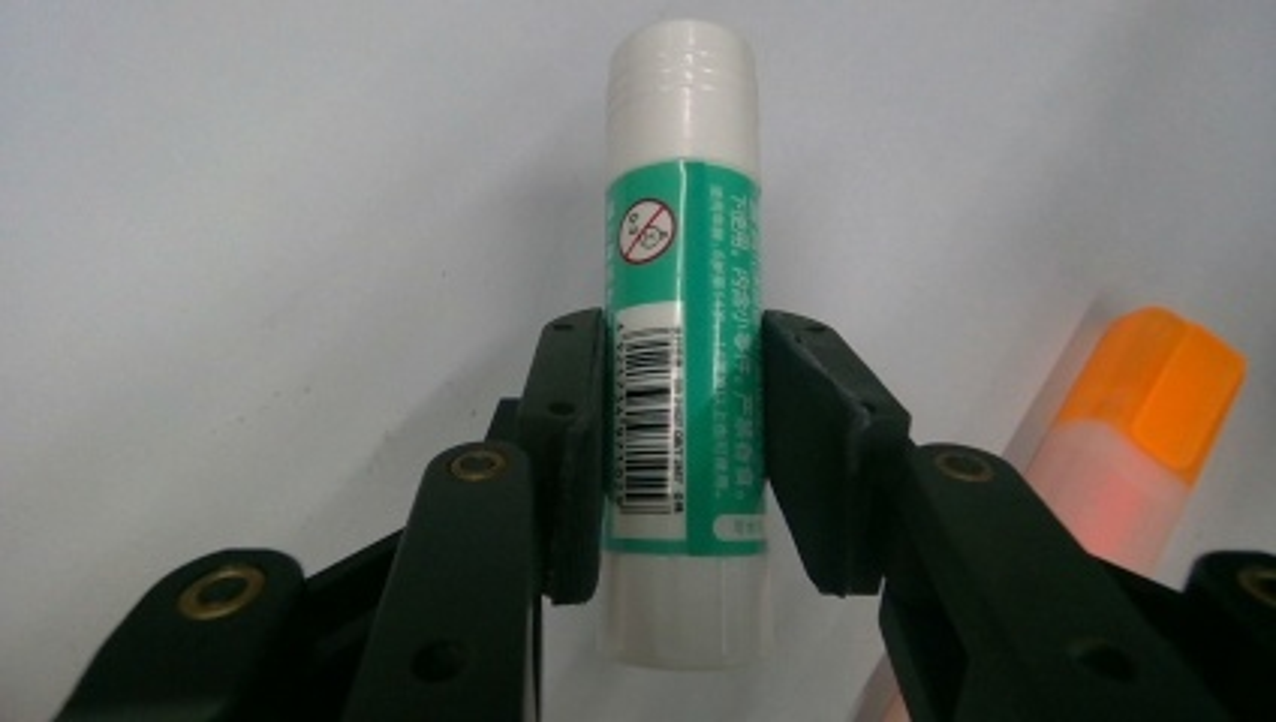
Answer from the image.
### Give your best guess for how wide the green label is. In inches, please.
0.8

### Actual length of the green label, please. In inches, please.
2.0

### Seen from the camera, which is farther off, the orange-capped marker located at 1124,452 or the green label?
orange-capped marker

